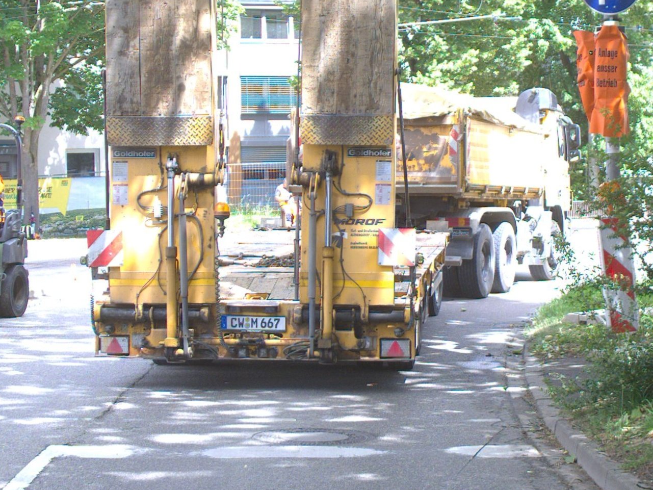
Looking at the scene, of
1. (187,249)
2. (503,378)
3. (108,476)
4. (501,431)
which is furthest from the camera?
(503,378)

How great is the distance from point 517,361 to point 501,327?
402 cm

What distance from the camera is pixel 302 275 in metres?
15.2

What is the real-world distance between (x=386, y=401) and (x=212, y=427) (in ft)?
6.53

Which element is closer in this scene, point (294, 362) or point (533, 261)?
point (294, 362)

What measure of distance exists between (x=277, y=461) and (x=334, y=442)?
35.9 inches

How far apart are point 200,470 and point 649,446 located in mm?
2522

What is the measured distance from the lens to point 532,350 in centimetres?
1775

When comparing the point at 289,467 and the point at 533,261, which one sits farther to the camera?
the point at 533,261

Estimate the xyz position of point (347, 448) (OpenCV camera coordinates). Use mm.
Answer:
(131, 1260, 10901)

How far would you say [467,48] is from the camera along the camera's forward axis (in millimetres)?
55485

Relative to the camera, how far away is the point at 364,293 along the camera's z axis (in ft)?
43.0

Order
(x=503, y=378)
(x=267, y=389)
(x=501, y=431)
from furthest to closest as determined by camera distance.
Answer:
(x=503, y=378) > (x=267, y=389) > (x=501, y=431)

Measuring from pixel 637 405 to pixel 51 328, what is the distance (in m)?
10.5

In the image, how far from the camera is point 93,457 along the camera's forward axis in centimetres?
1037

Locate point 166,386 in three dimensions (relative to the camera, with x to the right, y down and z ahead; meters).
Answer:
(-1.29, 1.14, 14.13)

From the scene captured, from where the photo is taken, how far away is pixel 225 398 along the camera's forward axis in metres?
13.6

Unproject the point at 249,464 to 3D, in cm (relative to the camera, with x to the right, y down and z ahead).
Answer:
(-45, 126, 1012)

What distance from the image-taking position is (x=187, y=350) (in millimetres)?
13215

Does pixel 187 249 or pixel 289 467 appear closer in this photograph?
pixel 289 467

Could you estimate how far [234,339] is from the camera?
43.7 feet

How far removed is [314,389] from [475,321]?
7.52 m

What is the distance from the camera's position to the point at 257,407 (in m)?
13.0
